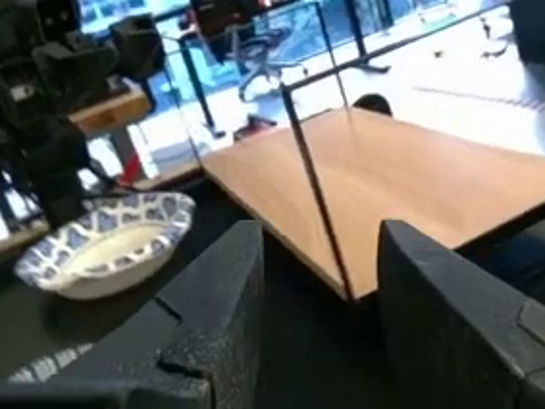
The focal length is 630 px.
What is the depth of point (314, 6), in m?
4.003
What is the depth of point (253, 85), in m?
3.951
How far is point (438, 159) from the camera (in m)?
0.525
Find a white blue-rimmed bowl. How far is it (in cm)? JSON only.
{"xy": [87, 272], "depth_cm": 55.2}
